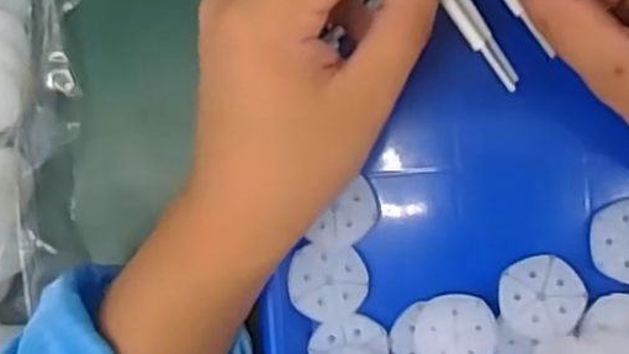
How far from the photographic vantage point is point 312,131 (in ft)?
0.966

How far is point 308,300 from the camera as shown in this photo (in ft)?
1.223

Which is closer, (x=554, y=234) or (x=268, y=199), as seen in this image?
(x=268, y=199)

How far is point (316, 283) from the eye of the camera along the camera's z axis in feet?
1.226

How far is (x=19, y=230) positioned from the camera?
15.44 inches

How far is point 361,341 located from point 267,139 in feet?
0.432

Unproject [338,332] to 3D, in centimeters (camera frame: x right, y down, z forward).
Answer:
(1.2, 7.6, 38.4)

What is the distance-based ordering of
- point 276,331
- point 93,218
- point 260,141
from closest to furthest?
point 260,141
point 276,331
point 93,218

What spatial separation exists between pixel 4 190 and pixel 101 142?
5.5 centimetres

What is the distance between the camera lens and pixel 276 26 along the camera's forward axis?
0.281 m

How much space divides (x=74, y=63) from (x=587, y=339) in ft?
0.910

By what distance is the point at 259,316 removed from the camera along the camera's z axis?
0.373 m

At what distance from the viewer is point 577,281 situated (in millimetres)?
361

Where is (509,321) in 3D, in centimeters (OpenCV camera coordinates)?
(9.1, 6.7, 36.5)

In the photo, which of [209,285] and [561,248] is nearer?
[209,285]

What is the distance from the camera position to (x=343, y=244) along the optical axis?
1.240 feet

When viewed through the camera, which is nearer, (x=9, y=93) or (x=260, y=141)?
(x=260, y=141)

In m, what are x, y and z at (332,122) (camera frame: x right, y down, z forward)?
(0.007, -0.020, 0.295)

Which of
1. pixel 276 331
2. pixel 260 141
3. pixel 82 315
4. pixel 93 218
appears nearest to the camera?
pixel 260 141

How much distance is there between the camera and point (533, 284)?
366mm

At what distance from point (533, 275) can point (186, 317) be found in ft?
0.526

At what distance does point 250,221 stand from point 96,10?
166 mm

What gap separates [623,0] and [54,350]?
268 mm
